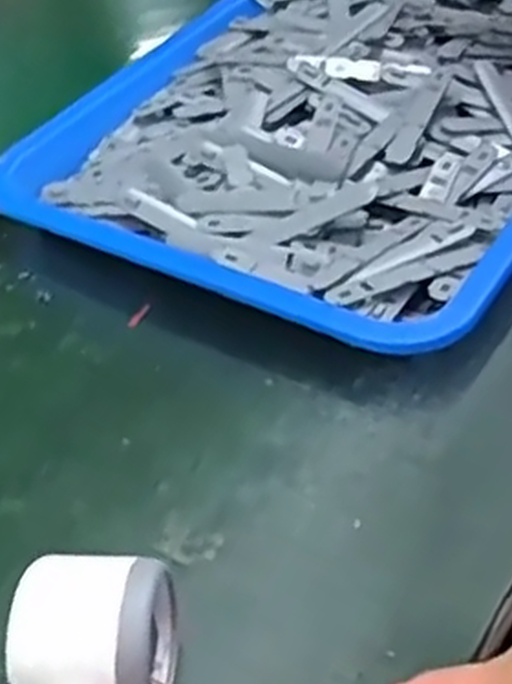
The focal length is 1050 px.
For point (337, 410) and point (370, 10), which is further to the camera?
point (370, 10)

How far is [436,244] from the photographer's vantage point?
0.566 m

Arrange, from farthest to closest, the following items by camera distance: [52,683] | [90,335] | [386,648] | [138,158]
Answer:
1. [138,158]
2. [90,335]
3. [386,648]
4. [52,683]

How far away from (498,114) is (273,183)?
15.7 centimetres

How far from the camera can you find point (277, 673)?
43.5 centimetres

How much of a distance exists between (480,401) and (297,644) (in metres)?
0.159

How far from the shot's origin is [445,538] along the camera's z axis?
470mm

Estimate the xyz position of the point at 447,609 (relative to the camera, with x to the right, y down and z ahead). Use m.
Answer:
(0.078, 0.108, 0.441)

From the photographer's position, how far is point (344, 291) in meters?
0.540

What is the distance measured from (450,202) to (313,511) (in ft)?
0.699

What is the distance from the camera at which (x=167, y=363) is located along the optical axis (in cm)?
56.7

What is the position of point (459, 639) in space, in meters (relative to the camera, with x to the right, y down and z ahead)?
(0.081, 0.117, 0.433)

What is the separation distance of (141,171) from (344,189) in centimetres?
12.9

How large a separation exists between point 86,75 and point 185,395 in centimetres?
139.7

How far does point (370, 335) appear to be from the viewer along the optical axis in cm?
51.3

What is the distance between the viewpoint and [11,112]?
5.862 ft

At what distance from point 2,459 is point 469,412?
0.753 feet

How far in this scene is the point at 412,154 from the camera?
628 mm

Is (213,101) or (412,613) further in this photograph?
(213,101)

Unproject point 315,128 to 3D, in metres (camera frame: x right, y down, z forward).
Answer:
(0.037, -0.132, 0.639)

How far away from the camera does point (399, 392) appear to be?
0.531 metres

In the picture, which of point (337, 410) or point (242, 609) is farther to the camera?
point (337, 410)

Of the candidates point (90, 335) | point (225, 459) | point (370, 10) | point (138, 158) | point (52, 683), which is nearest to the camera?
point (52, 683)
